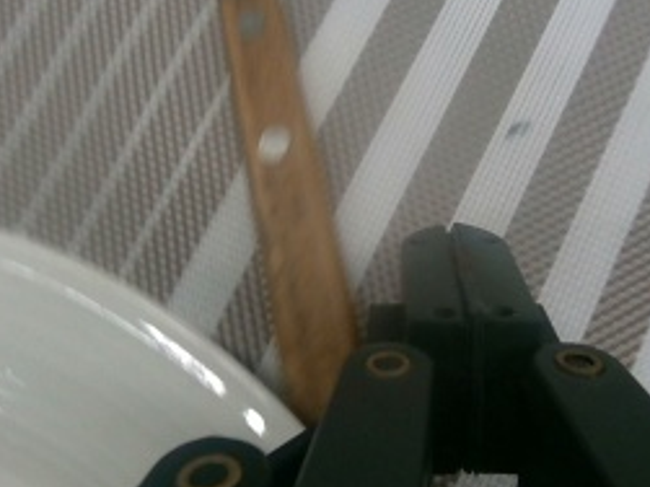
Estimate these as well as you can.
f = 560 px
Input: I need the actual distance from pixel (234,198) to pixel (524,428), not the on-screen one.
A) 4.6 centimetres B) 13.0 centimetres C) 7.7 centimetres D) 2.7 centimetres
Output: C
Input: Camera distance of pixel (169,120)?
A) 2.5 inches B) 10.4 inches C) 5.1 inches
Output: C
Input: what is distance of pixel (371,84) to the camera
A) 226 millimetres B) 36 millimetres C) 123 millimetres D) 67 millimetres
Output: C
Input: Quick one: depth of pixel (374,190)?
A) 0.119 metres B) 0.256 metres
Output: A
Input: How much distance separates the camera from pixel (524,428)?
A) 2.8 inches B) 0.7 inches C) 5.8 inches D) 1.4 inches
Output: A
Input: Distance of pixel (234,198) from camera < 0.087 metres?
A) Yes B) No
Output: B
